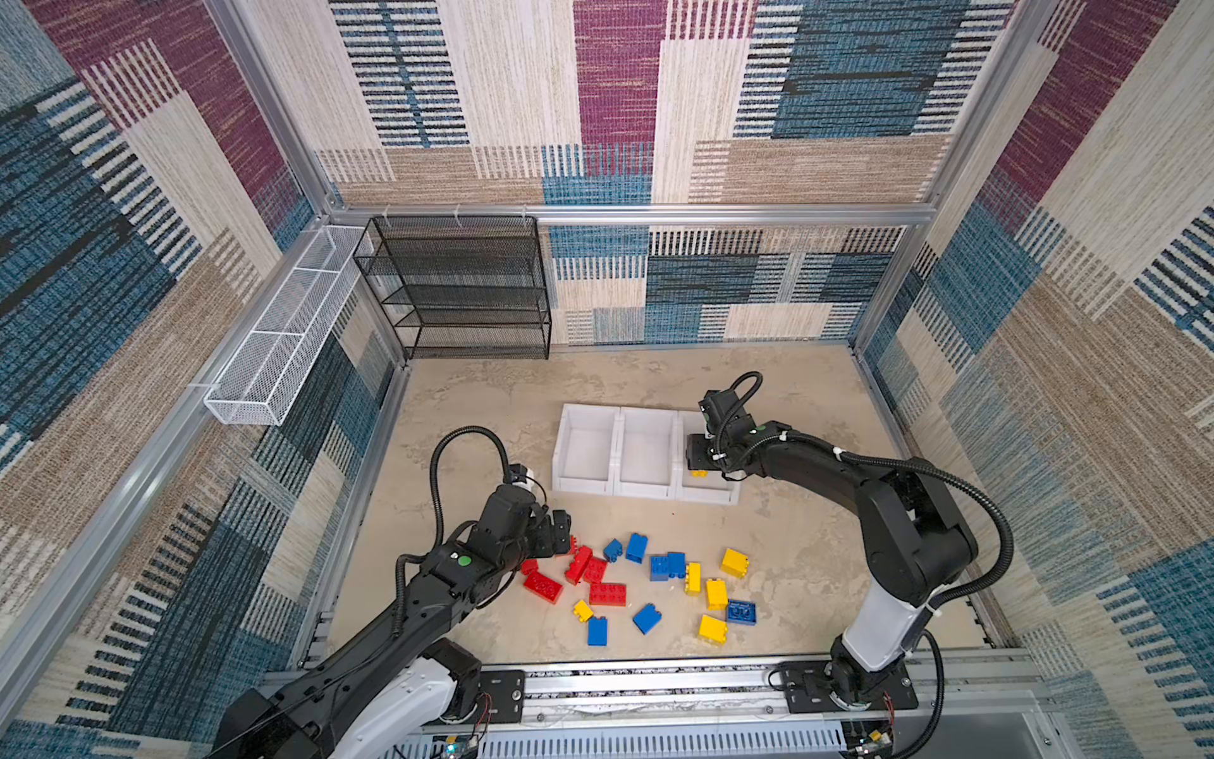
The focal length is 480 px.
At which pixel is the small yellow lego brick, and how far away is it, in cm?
(583, 613), 81.7 cm
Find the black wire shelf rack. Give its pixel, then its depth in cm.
(447, 287), 111.3 cm
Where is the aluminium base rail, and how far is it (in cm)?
(714, 706), 74.0 cm
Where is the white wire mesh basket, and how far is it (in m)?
(260, 383), 0.713 m
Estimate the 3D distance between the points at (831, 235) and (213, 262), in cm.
111.2
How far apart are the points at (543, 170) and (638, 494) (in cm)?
64.4
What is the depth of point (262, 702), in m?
0.419
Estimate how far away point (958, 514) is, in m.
0.504
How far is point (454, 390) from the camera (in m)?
1.156
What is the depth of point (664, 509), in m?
0.940
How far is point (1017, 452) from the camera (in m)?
0.786
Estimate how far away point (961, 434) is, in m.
0.919
